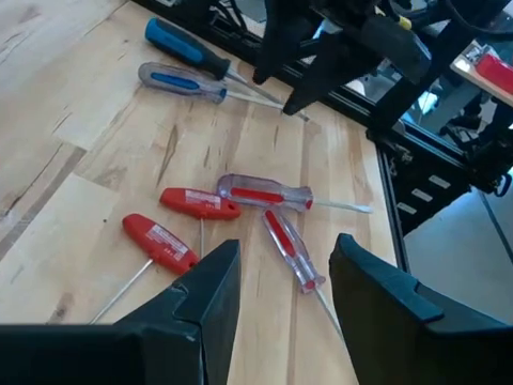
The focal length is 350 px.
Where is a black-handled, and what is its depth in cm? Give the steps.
Location: (167, 36)
Endpoints: (146, 26), (226, 70)
Size in pixels = sqrt((226 - 146)^2 + (70 - 26)^2) = 91 px
Real size: about 11.9 cm
Depth = focal length * real size / size in pixels = 350 * 11.9 / 91 = 45.8 cm
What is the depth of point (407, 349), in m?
0.062
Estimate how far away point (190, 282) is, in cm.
7.4
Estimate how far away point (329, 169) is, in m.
0.480
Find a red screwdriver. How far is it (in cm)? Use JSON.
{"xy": [165, 247], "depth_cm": 27.5}
